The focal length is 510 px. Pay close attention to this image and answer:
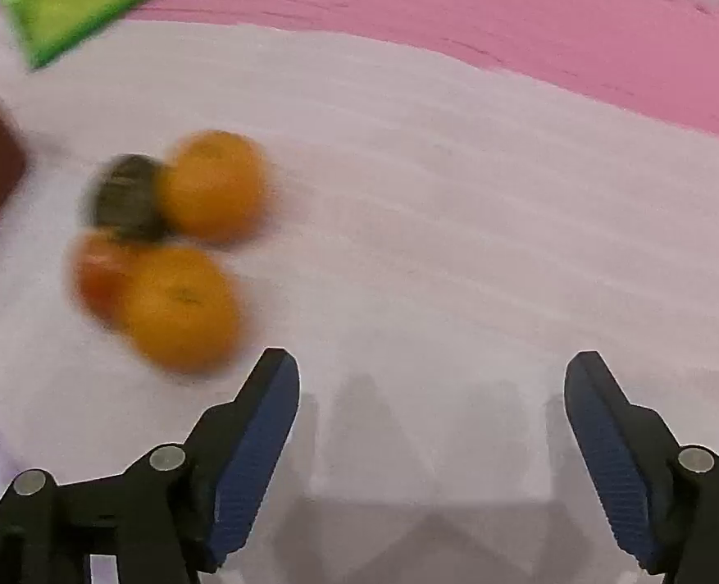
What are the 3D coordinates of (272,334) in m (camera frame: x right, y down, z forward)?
(-0.028, 0.014, 0.162)

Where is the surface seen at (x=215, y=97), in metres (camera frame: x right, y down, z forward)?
(-0.074, -0.093, 0.229)

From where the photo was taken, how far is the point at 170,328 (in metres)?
0.135

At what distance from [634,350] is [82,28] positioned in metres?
0.376

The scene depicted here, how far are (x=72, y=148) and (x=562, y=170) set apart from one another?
23.6 centimetres

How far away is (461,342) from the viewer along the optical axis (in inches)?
6.02

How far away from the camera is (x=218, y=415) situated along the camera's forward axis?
0.095 metres

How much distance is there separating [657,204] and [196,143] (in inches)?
6.89

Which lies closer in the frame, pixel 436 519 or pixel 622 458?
pixel 622 458

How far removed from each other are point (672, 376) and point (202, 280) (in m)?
0.146

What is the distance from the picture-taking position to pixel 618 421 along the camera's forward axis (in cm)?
8.4

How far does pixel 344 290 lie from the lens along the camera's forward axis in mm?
167

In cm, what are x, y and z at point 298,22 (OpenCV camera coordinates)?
(-3.9, -15.1, 25.8)

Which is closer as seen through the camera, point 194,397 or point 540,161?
point 194,397

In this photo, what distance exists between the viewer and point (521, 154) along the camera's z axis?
0.189m

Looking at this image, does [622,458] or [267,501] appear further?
[267,501]

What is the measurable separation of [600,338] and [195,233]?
0.138 m

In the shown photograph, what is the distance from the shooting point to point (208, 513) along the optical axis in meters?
0.074

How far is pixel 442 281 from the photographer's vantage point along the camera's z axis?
165 millimetres

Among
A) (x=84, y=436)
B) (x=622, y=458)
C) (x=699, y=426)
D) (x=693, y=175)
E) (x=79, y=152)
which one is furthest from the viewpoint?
(x=79, y=152)

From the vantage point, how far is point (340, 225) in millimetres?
181

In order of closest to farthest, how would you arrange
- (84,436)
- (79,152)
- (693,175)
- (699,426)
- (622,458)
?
(622,458), (699,426), (84,436), (693,175), (79,152)
